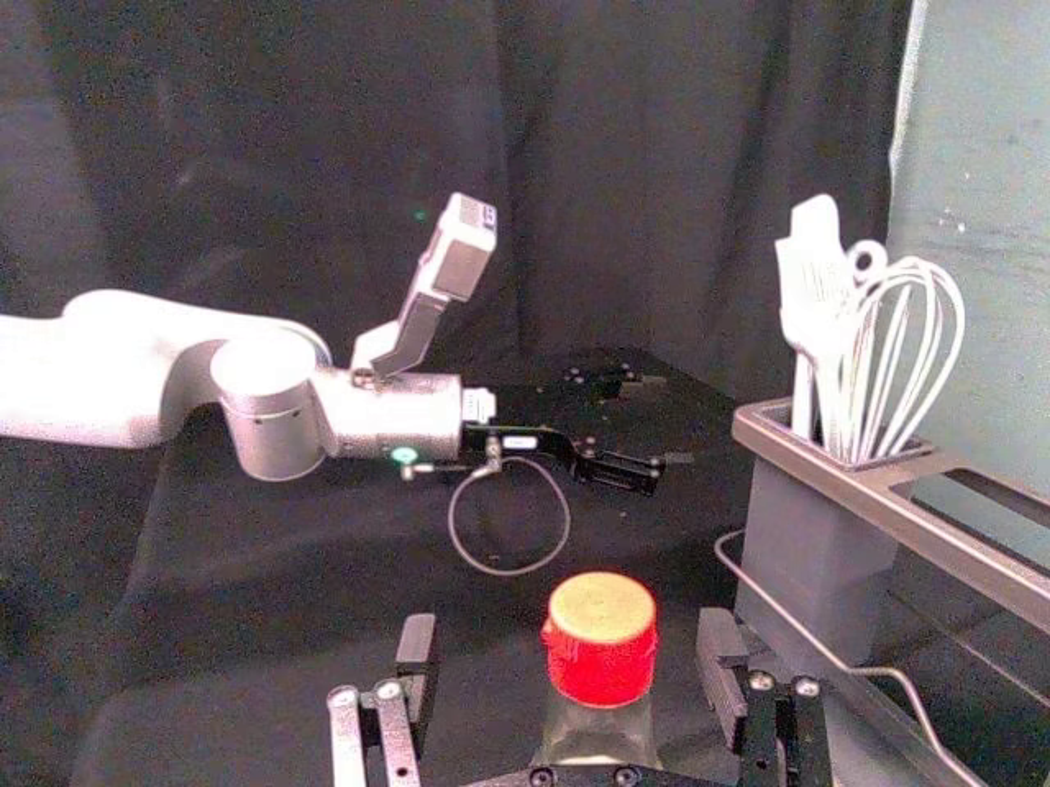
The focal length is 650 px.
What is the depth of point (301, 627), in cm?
40.8
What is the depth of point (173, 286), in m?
0.735
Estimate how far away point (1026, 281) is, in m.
0.707
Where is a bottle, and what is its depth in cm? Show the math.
Location: (599, 630)
Opposite edges: (549, 667), (654, 671)
Span in pixels = √((654 - 549)² + (671 - 667)²) = 105 px
Actual span ≈ 2.8 cm
Depth = focal length · actual span / span in pixels = 650 · 2.8 / 105 = 17.3 cm
